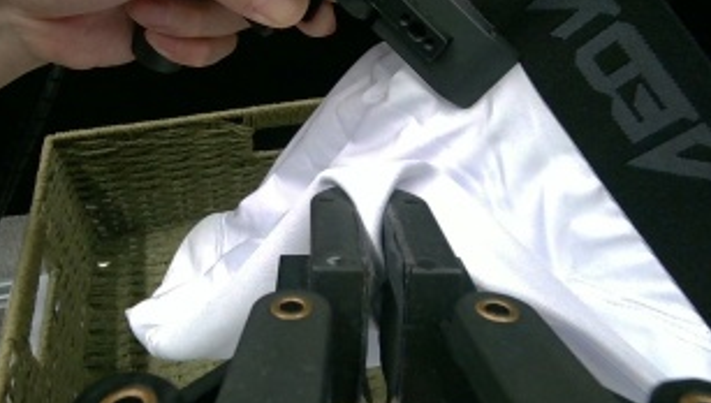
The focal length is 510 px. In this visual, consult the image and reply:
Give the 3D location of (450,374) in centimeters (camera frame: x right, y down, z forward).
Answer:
(1.3, 2.5, 7.4)

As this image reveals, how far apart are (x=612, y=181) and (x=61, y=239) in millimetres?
340

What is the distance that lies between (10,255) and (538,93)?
1.427 m

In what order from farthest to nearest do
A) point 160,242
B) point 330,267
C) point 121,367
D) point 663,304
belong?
point 160,242 > point 121,367 > point 663,304 > point 330,267

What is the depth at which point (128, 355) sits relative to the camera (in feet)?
1.152

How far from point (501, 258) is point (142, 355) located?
12.73 inches

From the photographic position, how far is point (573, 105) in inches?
5.59

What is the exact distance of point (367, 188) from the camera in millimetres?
111

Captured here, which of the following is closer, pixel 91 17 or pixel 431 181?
pixel 431 181

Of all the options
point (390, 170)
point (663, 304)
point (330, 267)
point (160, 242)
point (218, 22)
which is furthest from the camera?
point (160, 242)

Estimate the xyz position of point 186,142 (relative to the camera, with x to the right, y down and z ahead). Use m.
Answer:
(-0.134, -0.047, 0.387)

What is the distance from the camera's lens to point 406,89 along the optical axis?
157 millimetres

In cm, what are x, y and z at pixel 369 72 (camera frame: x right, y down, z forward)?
(0.4, -4.3, 16.9)

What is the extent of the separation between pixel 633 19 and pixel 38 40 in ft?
0.656

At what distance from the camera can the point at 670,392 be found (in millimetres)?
58

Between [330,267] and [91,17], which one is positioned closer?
[330,267]

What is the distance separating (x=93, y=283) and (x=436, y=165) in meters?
0.350

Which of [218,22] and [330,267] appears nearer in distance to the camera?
[330,267]

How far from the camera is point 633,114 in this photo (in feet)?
0.443

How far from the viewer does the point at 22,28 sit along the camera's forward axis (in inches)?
7.06

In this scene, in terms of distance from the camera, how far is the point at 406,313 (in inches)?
3.01

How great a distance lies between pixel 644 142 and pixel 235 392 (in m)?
0.125

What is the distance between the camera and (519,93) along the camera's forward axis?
147 mm
